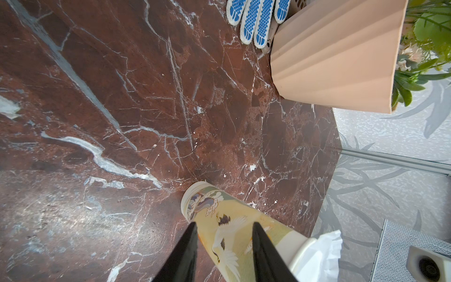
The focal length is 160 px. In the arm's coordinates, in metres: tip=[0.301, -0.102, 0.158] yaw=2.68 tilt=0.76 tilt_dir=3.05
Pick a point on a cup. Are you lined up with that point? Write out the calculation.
Cup: pixel (224, 218)
Going straight down, the gripper lands at: (148, 163)
Error right in the picture ~ 0.047 m
Error up in the picture ~ -0.046 m
Picture right, in the arm's axes = (cos(yaw), sin(yaw)) = (cos(2.68), sin(2.68)) = (-0.895, 0.445)
Picture up, in the arm's axes = (-sin(yaw), cos(yaw)) = (-0.445, -0.895)
Move = error right * picture right + error up * picture up = 0.047 * (-0.895, 0.445) + (-0.046) * (-0.445, -0.895) = (-0.022, 0.062) m
Target = tip + move = (0.301, -0.102) + (-0.022, 0.062) = (0.279, -0.040) m
Distance to move = sqrt((-0.022)**2 + 0.062**2) = 0.066 m
Lined up (within 0.02 m)? 0.066 >= 0.02, so no
